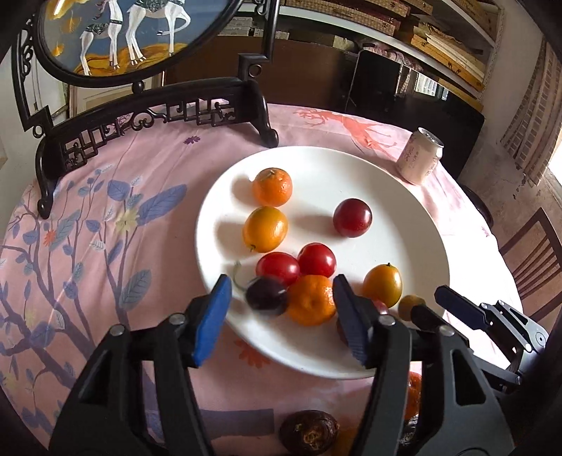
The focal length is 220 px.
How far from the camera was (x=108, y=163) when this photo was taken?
0.234 meters

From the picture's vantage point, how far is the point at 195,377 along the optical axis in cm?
11.5

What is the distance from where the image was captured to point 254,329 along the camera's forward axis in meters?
0.127

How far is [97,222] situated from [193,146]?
0.173 m

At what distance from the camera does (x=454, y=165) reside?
1021 millimetres

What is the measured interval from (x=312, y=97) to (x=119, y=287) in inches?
39.71

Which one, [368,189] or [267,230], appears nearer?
[267,230]

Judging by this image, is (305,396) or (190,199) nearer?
(305,396)

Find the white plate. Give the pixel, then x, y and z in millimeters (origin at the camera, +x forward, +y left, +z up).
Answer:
(399, 206), at (242, -148, 21)

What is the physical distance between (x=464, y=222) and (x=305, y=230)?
0.298 meters

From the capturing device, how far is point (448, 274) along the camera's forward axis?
167mm

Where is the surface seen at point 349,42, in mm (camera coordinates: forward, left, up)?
(763, -344, 907)

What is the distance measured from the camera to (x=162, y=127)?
1.017 ft

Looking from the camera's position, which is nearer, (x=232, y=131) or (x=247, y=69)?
(x=247, y=69)

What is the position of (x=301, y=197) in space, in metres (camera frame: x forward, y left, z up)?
(0.238, -0.023, 0.028)

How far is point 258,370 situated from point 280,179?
0.539 feet

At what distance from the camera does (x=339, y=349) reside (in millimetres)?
135

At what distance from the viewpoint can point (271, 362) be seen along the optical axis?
133 millimetres
